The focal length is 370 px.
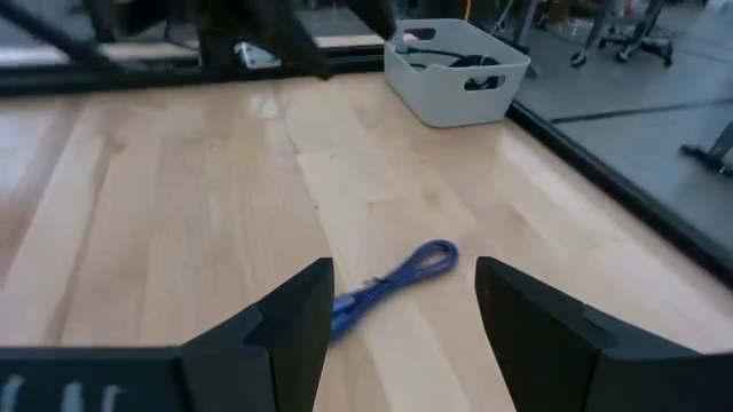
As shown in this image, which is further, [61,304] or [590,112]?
[590,112]

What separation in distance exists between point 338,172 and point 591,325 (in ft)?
1.105

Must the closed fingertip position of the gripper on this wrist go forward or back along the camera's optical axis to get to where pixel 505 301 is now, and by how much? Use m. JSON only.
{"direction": "back", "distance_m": 0.022}

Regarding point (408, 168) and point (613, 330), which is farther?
point (408, 168)

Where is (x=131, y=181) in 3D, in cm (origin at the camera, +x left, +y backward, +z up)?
(22.8, -35.5, 2.6)

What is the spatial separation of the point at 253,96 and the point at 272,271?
0.314 metres

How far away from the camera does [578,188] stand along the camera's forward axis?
1.299 feet

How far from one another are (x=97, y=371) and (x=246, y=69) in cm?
56.3

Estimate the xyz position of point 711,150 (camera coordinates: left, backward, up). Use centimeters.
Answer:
(-199.4, -213.4, 33.5)

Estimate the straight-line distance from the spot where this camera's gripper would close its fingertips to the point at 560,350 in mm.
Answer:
49

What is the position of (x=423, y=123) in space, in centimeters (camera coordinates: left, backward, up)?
(-7.2, -48.3, 11.1)

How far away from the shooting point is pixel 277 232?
0.317 m

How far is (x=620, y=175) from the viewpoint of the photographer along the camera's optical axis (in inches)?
15.33

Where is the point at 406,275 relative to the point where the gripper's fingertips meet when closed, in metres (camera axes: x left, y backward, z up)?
(-0.019, -0.178, -0.033)

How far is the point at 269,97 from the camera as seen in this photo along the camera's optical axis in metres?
0.509

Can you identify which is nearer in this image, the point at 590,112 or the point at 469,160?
the point at 469,160

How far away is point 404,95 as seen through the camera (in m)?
0.512

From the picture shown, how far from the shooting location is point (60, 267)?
27.4cm

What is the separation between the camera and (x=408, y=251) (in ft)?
1.020

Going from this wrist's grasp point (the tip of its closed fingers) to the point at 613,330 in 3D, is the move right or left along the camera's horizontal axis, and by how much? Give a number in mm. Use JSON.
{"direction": "right", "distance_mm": 32}

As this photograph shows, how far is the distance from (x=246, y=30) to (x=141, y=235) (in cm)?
20.2

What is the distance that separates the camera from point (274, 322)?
67 mm

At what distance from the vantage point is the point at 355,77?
584mm

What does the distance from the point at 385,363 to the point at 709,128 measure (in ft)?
10.592

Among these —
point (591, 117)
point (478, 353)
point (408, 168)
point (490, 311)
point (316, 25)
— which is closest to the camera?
point (490, 311)

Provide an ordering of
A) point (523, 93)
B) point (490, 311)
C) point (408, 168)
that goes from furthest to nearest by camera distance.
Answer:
point (523, 93)
point (408, 168)
point (490, 311)

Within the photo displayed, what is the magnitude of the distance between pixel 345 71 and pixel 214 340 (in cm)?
57.7
